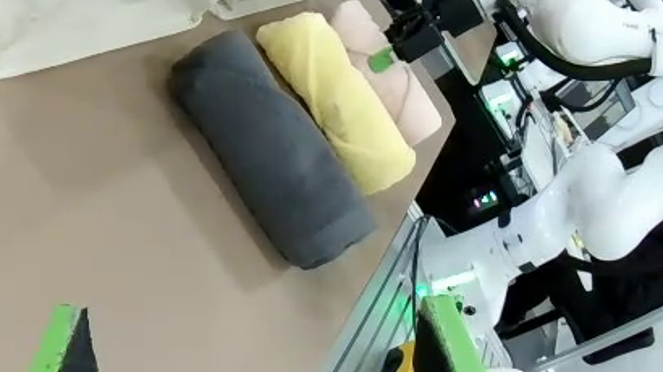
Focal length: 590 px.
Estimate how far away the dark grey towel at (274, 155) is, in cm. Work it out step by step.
Physical size ≈ 20.3 cm
Edges: (202, 46), (340, 254)
Apparent size = √((340 - 202)² + (254 - 46)²) = 250 px
Distance = focal length × physical size / apparent size = 590 × 20.3 / 250 = 47.9 cm
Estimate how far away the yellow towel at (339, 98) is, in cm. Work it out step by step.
Physical size ≈ 21.4 cm
Edges: (284, 21), (397, 181)
Apparent size = √((397 - 284)² + (181 - 21)²) = 196 px
Distance = focal length × physical size / apparent size = 590 × 21.4 / 196 = 64.4 cm
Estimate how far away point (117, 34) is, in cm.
47.2
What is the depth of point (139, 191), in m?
0.428
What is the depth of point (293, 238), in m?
0.471
